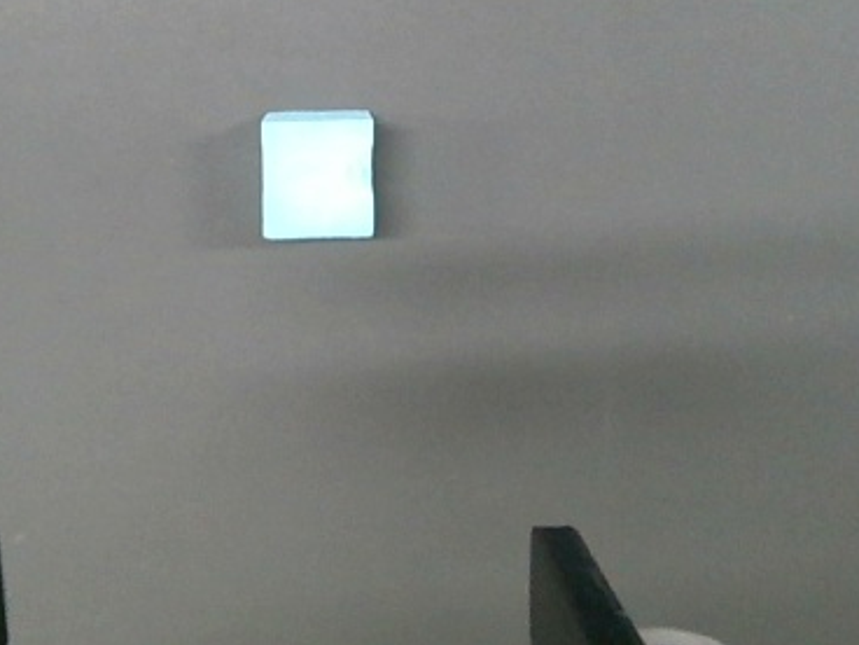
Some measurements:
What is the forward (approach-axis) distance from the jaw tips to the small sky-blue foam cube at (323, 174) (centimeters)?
That'd be 31.7 cm.
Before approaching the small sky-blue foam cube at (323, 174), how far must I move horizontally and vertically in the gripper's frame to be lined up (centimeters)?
It's 0.8 cm right and 7.2 cm up in the gripper's frame.
